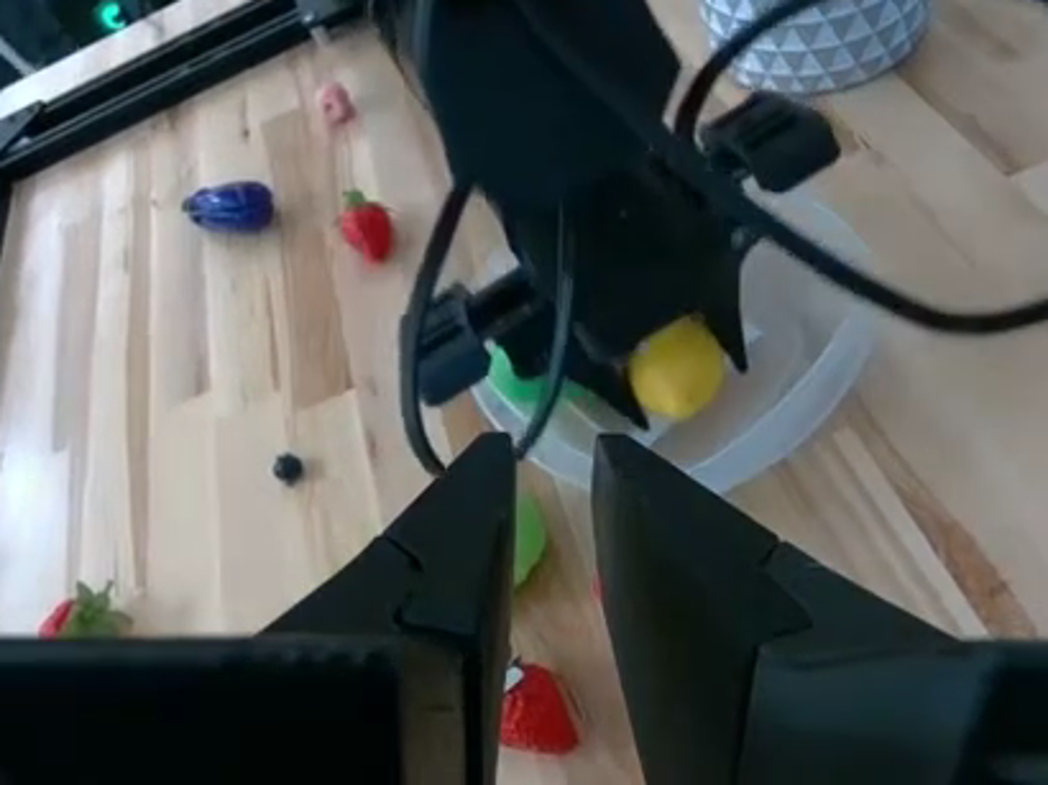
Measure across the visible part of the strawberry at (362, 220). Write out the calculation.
Physical size ≈ 3.7 cm
Edge pixels: (346, 204), (389, 247)
Apparent size = √((389 − 346)² + (247 − 204)²) = 61 px
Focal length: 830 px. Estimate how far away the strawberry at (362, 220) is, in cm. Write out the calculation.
Distance from the camera = focal length × physical size / apparent size = 830 × 3.7 / 61 = 50.3 cm
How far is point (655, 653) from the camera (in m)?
0.08
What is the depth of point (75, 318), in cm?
58.4
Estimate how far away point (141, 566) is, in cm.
44.2
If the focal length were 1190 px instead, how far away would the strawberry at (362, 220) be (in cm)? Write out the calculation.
Distance from the camera = focal length × physical size / apparent size = 1190 × 3.7 / 61 = 72.2 cm
